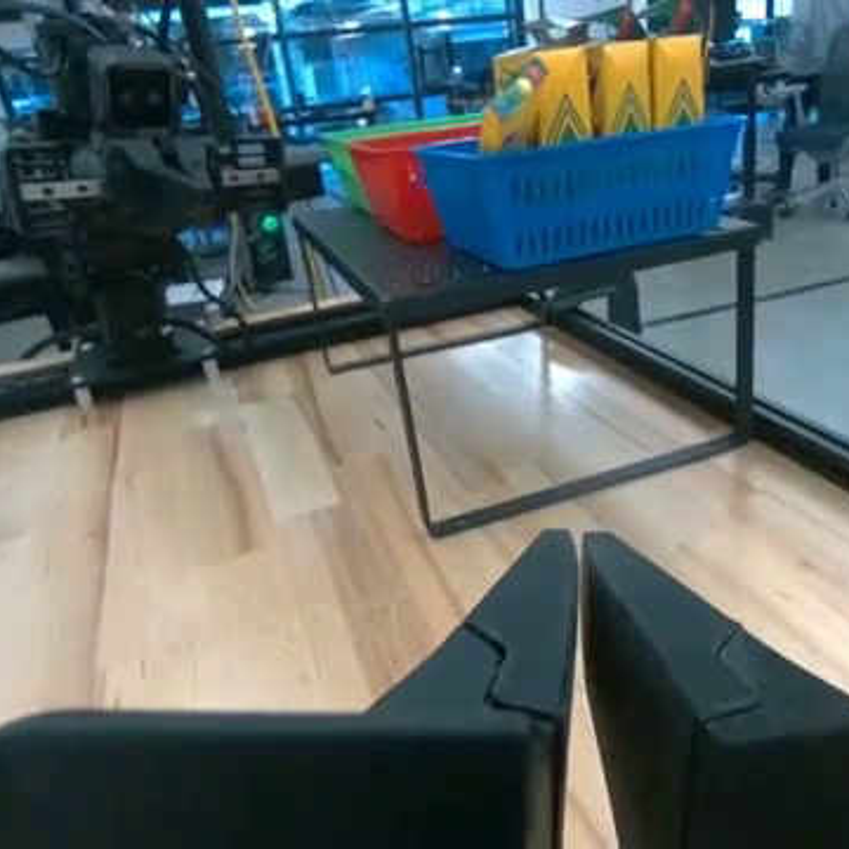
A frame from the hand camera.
- Confirm or deny: the blue basket at <550, 203> is wider than 1 in.
- Yes
- Looking at this picture, how long is the blue basket at <550, 203>?
- 6 in
- closest to cam between the red basket at <404, 211> and the blue basket at <550, 203>?
- The blue basket
